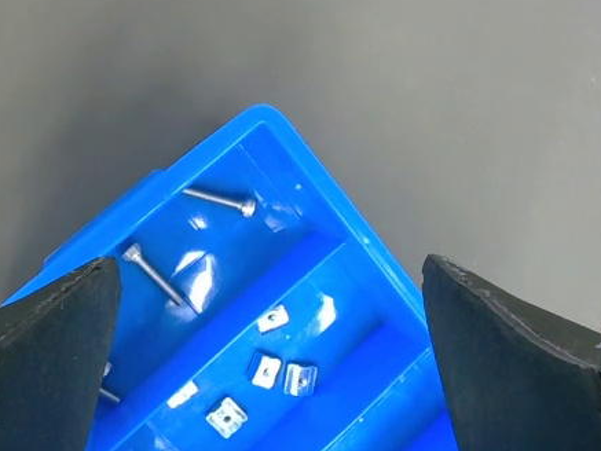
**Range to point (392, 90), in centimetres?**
37.0cm.

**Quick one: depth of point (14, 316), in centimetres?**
9.7cm.

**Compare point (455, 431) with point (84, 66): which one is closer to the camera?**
Point (455, 431).

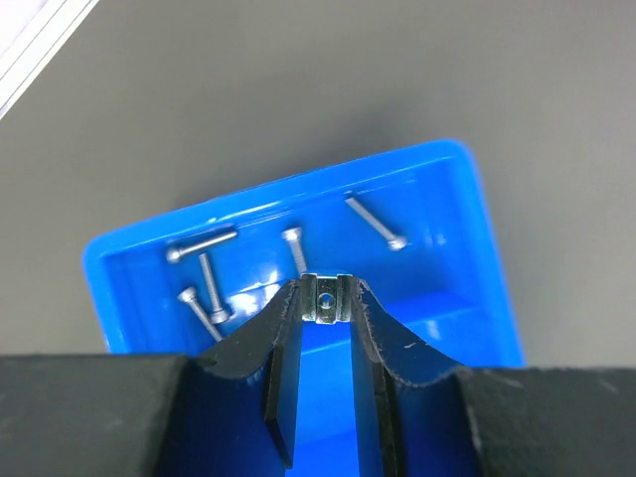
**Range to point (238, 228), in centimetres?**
26.9cm.

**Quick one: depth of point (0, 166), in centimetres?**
27.5cm.

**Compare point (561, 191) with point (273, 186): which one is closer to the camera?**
Point (273, 186).

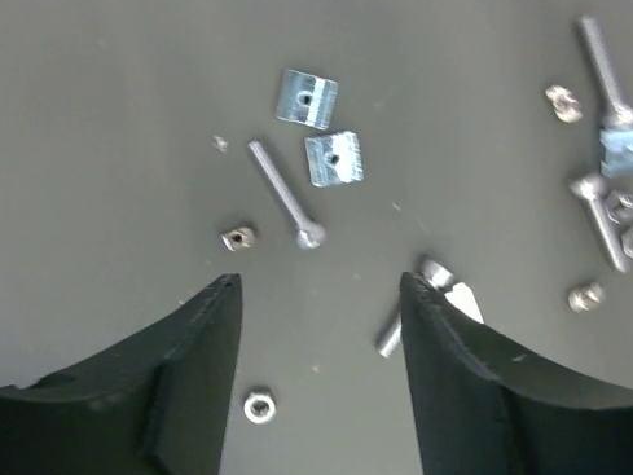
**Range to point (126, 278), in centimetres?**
21.3cm.

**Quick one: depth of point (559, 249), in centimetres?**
22.7cm.

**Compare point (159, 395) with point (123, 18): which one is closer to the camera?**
Point (159, 395).

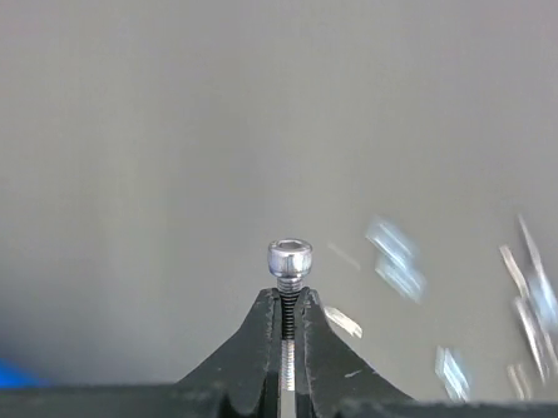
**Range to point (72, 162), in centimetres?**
35.2cm.

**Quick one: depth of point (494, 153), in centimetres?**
41.8cm.

